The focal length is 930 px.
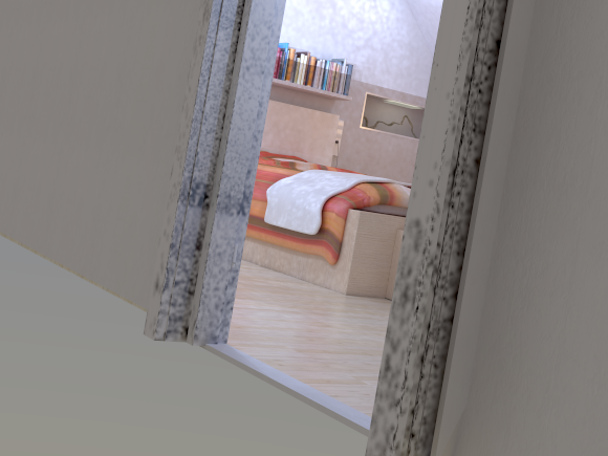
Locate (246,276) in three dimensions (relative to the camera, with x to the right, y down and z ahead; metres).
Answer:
(-0.24, 0.21, 4.01)

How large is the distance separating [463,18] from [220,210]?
1010 millimetres

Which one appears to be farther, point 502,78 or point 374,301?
point 374,301

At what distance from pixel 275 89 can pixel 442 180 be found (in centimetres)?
567

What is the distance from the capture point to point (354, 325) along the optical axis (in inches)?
122

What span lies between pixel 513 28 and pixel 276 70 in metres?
5.34

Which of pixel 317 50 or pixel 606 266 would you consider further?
pixel 317 50

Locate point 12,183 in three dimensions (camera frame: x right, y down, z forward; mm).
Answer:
(-1272, -194, 4136)

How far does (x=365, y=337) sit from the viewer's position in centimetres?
290

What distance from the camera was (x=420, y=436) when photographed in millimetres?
1642

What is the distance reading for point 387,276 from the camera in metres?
4.04

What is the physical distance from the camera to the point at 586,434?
142 centimetres

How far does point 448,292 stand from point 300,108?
18.3 ft

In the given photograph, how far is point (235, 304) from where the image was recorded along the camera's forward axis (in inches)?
123

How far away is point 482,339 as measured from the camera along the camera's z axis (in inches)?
64.3

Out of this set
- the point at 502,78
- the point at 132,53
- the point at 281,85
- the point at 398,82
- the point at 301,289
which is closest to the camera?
the point at 502,78

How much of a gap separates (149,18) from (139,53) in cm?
12

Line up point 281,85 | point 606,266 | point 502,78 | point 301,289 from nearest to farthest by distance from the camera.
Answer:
point 606,266 < point 502,78 < point 301,289 < point 281,85

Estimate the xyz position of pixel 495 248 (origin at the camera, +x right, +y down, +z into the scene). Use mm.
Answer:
(338, 37, 1629)

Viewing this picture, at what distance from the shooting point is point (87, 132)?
3428 millimetres

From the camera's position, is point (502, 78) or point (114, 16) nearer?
point (502, 78)

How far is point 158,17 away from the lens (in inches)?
119

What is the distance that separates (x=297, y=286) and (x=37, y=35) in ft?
5.21
